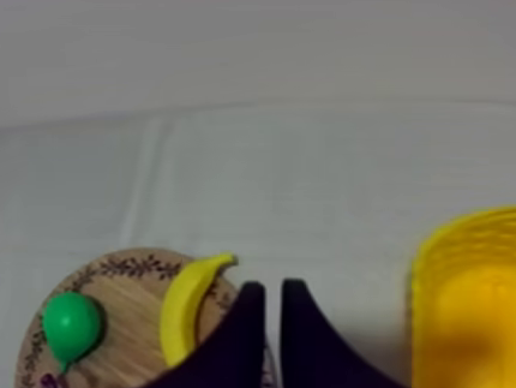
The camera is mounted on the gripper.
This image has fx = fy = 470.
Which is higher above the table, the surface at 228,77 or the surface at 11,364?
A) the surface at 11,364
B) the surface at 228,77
B) the surface at 228,77
